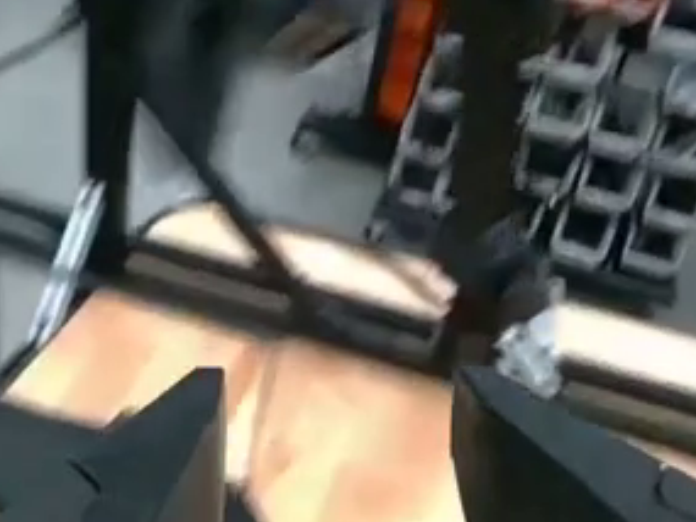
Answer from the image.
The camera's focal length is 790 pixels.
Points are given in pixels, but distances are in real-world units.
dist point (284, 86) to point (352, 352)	2.779 m
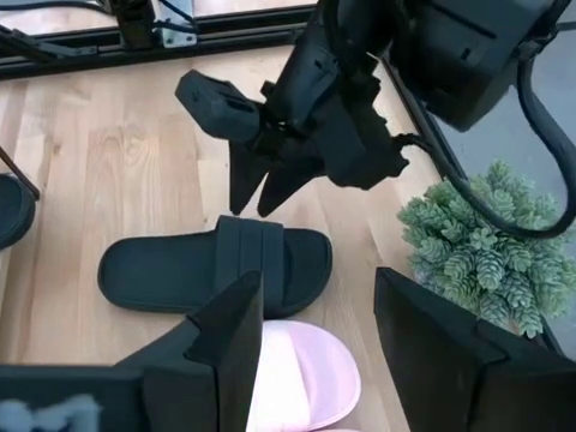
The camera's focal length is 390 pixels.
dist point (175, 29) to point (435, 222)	0.492 m
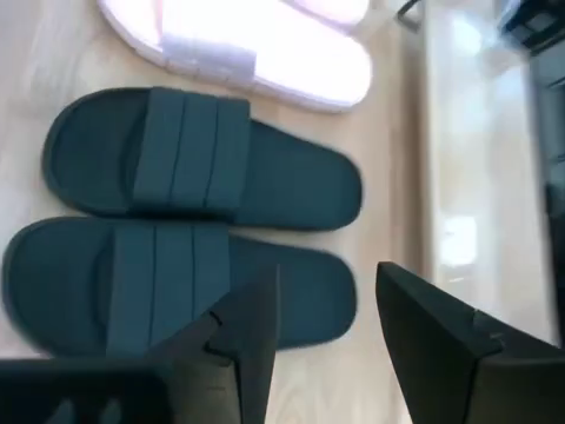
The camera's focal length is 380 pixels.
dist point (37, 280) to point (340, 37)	0.314 m
